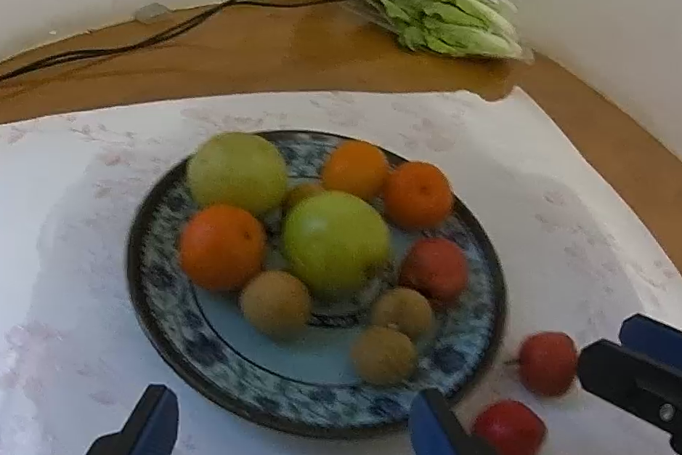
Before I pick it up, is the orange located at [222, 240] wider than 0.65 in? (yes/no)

yes

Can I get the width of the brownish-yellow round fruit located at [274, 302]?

approximately 1.0 in

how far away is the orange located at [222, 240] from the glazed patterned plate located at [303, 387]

approximately 2.5 in

